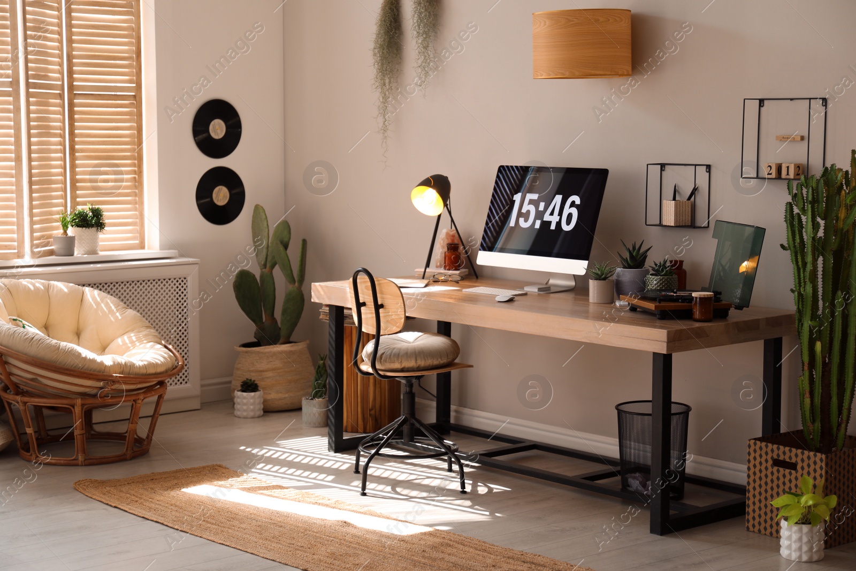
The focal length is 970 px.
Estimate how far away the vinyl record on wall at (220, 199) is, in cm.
557.0
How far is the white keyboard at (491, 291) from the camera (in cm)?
414.8
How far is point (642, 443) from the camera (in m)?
3.752
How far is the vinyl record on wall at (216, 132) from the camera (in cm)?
551.6
